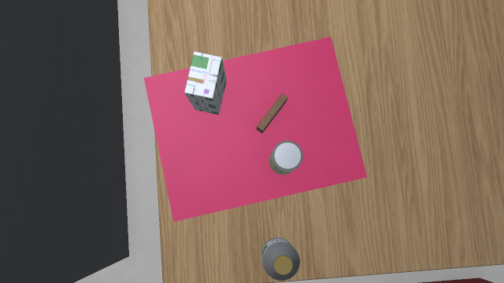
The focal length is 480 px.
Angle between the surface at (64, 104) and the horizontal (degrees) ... 90
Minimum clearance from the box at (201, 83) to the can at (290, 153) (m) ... 0.131
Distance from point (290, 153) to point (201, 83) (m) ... 0.191
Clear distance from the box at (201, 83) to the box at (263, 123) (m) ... 0.081
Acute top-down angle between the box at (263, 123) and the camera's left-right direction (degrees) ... 53
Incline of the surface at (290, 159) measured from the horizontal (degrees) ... 0
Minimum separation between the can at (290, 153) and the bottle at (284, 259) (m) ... 0.122
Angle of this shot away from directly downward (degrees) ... 7
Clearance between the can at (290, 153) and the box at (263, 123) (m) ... 0.042
